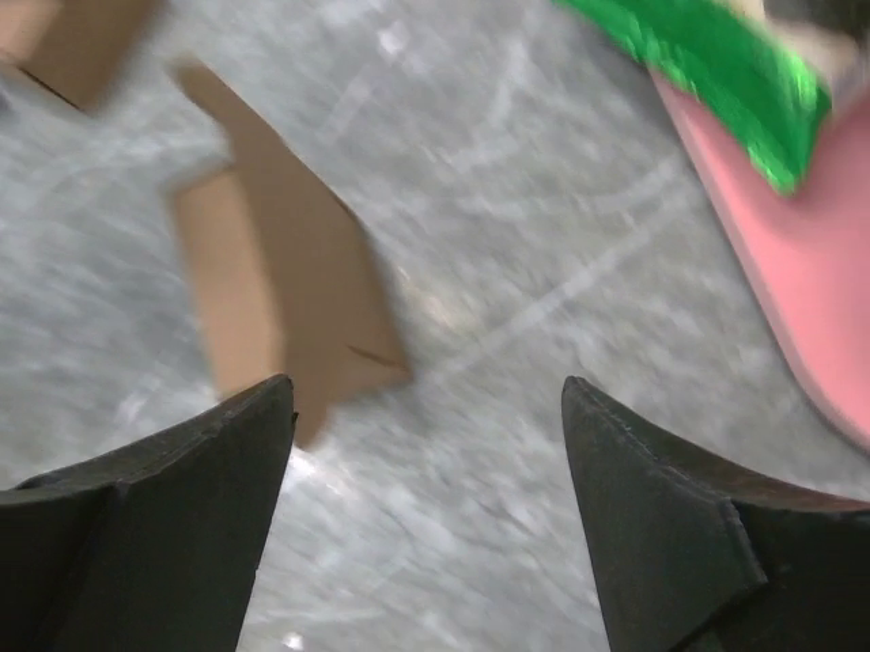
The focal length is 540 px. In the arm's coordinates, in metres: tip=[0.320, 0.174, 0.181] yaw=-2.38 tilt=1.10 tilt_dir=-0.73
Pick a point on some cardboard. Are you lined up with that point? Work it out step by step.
Cardboard: pixel (64, 44)
Going straight down, the gripper lands at: (483, 416)
Gap right in the image ≈ -0.273 m
Gap up in the image ≈ 0.246 m
Image right, in the arm's axes = (cos(yaw), sin(yaw)) = (cos(-2.38), sin(-2.38)) = (-0.724, -0.690)
Image up, in the arm's axes = (-sin(yaw), cos(yaw)) = (0.690, -0.724)
Move = gap right × image right + gap up × image up = -0.273 × (-0.724, -0.690) + 0.246 × (0.690, -0.724) = (0.367, 0.010) m
Goal = tip + move = (0.320, 0.174) + (0.367, 0.010) = (0.687, 0.184) m
Distance to move = √(0.367² + 0.010²) = 0.367 m
Lined up (within 0.02 m)? 0.367 ≥ 0.02, so no
